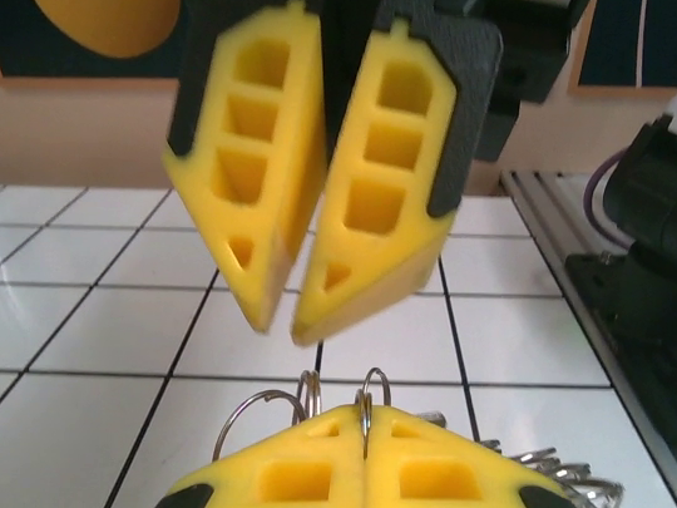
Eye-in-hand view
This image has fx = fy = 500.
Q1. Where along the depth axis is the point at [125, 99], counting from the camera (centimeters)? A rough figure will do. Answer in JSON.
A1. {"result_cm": 63}

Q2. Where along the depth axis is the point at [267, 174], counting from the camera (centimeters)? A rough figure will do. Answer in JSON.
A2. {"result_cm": 10}

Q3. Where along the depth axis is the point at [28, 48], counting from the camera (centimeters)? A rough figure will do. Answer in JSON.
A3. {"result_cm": 60}

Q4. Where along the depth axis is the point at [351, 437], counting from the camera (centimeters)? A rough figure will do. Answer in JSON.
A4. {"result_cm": 8}

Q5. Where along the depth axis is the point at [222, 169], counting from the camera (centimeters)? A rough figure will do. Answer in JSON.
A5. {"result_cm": 10}

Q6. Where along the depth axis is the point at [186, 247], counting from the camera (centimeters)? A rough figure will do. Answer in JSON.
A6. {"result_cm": 48}

